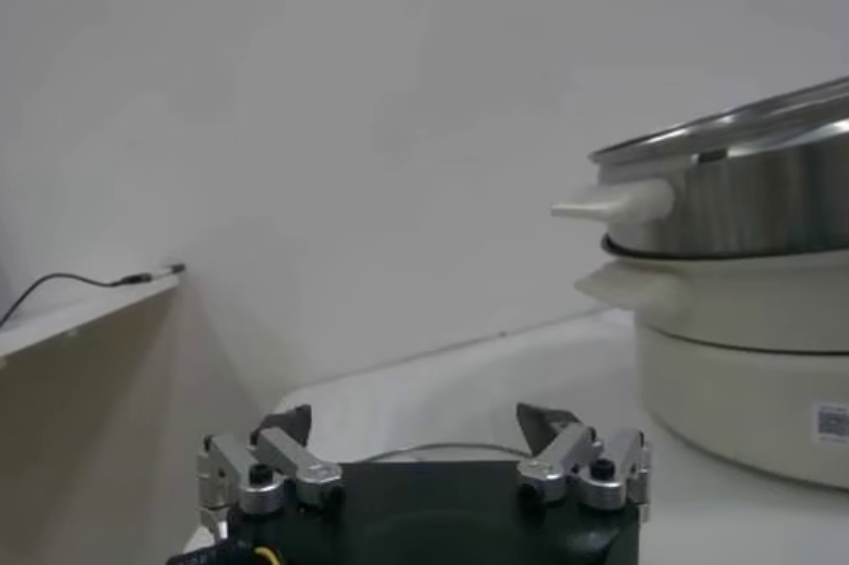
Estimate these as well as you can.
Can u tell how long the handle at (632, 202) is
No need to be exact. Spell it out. Eight centimetres
